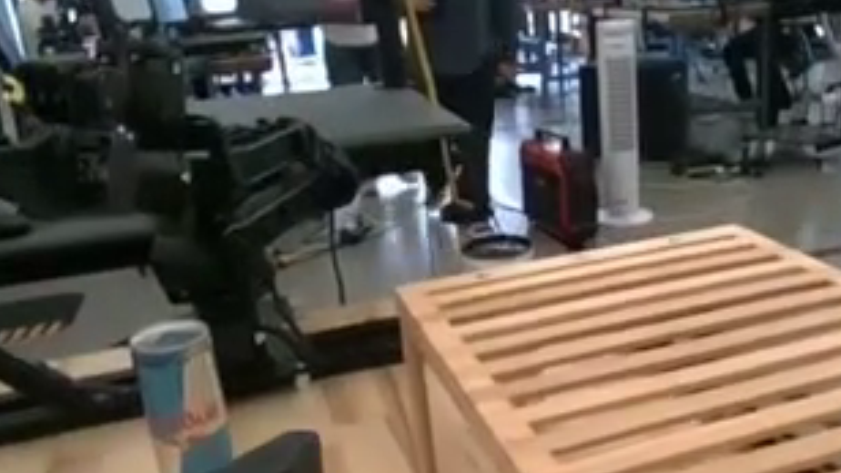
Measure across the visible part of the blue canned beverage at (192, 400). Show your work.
Actual span: about 4.9 cm
Edge pixels: (147, 411), (221, 394)
Apparent span = sqrt((221 - 147)^2 + (411 - 394)^2) = 76 px
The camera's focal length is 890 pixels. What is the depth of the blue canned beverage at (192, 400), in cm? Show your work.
Depth = focal length * actual span / apparent span = 890 * 4.9 / 76 = 57.4 cm
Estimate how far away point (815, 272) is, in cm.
54.1
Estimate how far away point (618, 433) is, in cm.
37.8
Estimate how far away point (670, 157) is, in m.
4.894
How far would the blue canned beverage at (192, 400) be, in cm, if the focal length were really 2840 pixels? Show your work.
Depth = focal length * actual span / apparent span = 2840 * 4.9 / 76 = 183.1 cm
